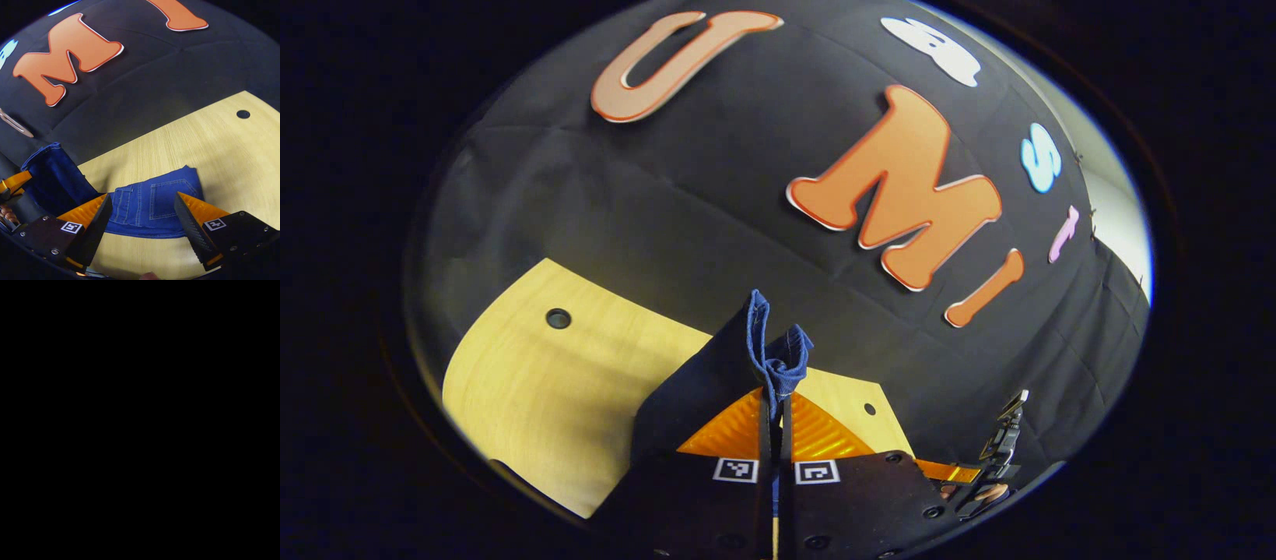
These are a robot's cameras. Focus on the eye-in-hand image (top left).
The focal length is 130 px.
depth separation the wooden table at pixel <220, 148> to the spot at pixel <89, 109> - 88 mm
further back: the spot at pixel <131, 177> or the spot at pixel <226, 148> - the spot at pixel <131, 177>
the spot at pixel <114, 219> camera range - 280 mm
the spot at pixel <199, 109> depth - 513 mm
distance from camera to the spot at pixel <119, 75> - 346 mm
